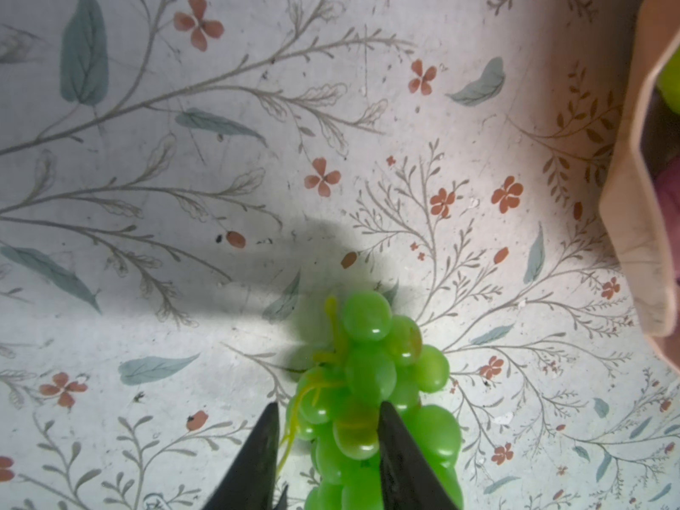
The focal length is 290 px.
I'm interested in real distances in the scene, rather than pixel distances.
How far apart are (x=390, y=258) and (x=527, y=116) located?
8.7 centimetres

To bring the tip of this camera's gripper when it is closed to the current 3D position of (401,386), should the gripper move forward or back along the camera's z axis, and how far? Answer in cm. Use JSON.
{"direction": "forward", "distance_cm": 2.3}

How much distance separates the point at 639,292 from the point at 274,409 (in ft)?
0.446

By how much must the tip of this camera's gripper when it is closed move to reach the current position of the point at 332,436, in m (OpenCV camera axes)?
(0.002, 0.016, 0.018)

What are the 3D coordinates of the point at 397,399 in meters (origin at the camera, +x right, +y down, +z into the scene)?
(0.022, 0.053, 0.114)

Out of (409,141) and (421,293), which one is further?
(421,293)

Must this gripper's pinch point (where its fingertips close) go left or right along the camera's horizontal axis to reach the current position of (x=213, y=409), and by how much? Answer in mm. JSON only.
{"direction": "left", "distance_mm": 54}

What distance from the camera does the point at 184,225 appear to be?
0.107 m

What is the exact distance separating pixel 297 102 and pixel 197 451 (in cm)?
15.6

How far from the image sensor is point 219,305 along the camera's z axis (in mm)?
119

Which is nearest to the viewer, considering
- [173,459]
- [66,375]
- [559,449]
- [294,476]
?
[66,375]

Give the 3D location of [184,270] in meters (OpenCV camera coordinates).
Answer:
(-0.063, 0.006, 0.112)

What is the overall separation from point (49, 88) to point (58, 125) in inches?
0.39

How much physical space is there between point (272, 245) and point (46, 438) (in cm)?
12.2

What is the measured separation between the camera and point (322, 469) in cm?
11.1

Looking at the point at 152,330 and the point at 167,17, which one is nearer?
the point at 167,17

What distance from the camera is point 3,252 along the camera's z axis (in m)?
0.093

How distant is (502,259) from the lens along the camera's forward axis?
0.154 metres

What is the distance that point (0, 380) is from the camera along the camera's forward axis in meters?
0.104

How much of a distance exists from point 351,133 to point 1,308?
5.63 inches

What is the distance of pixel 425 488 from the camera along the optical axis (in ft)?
0.205

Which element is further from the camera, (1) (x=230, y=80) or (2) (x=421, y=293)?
(2) (x=421, y=293)

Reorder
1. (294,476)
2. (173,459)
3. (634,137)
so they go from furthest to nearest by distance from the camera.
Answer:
(294,476) > (173,459) > (634,137)

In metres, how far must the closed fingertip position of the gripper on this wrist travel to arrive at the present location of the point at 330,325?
0.047

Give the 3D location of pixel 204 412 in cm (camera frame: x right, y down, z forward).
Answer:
(-6.4, 6.9, 13.1)

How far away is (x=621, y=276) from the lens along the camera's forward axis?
0.606 ft

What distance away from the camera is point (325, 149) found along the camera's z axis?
11.4 cm
